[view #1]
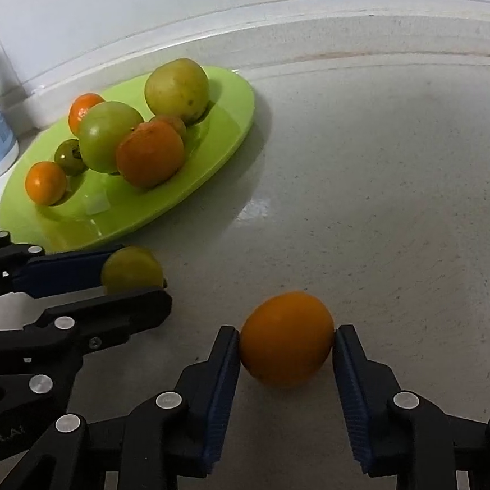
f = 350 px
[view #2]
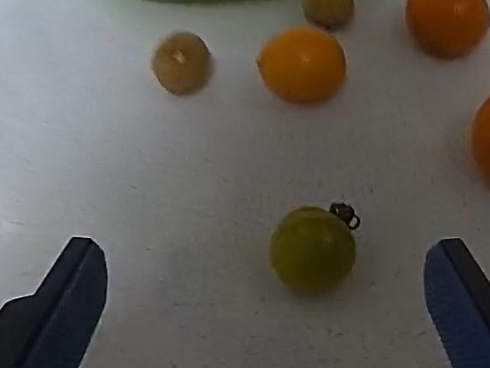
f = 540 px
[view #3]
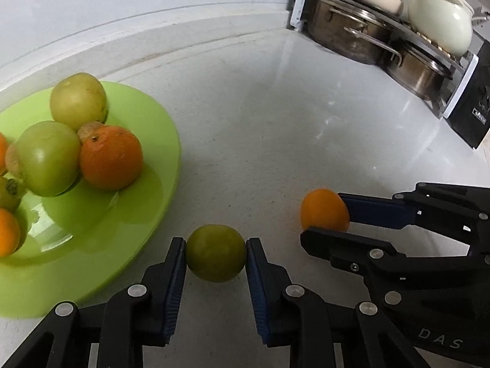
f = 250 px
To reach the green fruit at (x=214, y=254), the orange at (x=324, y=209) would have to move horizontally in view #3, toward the left.
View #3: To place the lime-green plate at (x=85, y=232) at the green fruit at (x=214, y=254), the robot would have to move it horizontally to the right in the image.
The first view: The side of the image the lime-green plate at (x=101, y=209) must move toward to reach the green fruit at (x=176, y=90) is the right.
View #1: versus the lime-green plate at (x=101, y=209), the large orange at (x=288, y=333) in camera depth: closer
